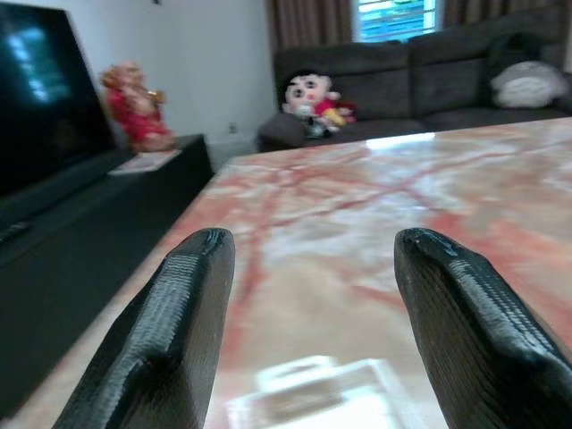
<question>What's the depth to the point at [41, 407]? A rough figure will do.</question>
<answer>about 11 inches</answer>
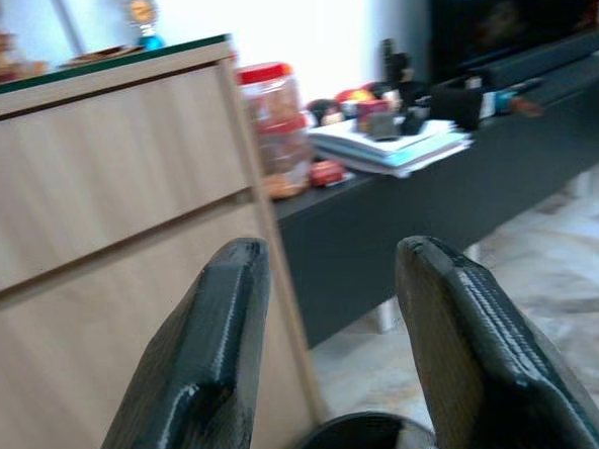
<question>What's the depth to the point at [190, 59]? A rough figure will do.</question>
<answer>about 17 inches</answer>
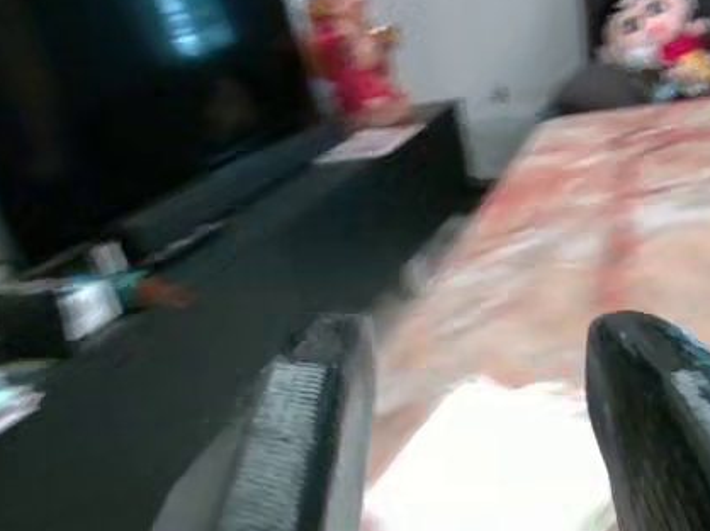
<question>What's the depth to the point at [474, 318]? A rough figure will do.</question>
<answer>about 19 inches</answer>
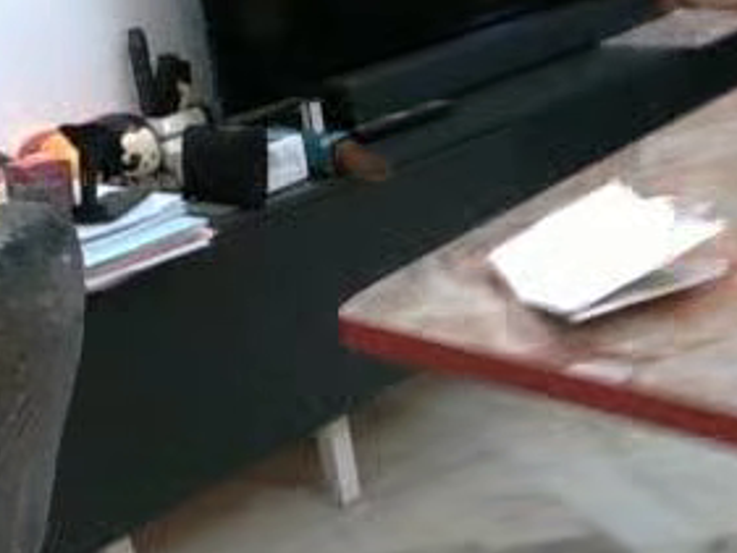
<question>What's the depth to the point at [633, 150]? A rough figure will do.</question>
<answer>about 30 inches</answer>
